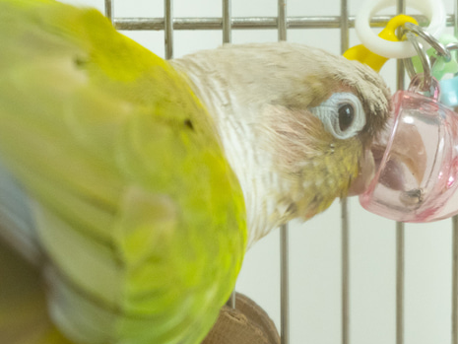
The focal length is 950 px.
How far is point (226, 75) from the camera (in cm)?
19.0
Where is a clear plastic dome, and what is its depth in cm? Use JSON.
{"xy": [426, 164], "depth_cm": 19.6}
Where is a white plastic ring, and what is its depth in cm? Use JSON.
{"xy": [390, 0], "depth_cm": 22.4}
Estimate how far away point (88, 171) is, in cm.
14.4
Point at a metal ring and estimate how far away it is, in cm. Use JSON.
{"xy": [422, 57], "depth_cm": 20.4}
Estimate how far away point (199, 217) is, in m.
0.156
